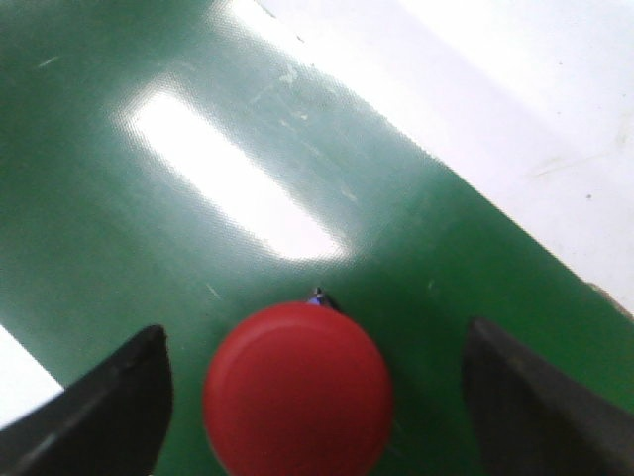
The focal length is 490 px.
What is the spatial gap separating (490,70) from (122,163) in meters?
0.188

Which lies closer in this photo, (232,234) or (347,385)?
(347,385)

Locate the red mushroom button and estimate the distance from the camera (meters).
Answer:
(297, 385), 0.109 meters

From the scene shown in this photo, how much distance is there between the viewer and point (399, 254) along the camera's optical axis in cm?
17.2

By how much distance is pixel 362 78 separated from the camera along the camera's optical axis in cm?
25.4

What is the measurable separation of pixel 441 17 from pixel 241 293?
185 millimetres

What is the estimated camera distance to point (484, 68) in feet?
0.839

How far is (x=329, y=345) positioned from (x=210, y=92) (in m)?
0.111

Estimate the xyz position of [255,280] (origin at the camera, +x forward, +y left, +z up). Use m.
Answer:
(0.172, 0.021, -0.019)

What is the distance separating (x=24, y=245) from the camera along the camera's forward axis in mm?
175

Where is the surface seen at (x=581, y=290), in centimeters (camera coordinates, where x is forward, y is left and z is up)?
(17.0, -9.2, -2.2)

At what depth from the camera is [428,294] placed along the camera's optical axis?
170mm

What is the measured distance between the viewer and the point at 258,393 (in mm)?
109

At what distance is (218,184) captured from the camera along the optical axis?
176mm

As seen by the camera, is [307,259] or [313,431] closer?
[313,431]

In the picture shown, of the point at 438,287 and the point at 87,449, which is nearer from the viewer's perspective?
the point at 87,449

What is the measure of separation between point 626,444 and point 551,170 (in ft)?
0.675

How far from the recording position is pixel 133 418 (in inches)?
3.54
